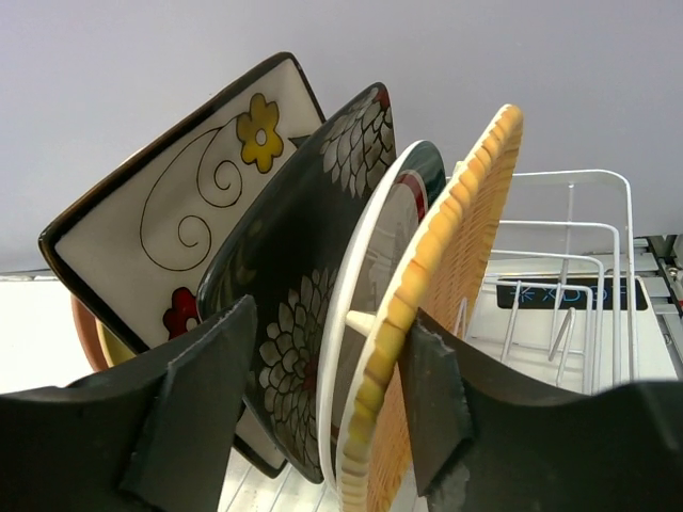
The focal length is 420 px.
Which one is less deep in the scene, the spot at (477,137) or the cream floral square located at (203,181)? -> cream floral square located at (203,181)
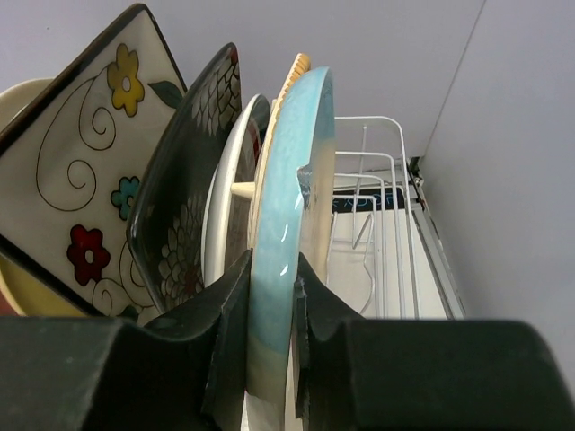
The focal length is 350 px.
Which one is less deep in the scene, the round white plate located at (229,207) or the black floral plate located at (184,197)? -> round white plate
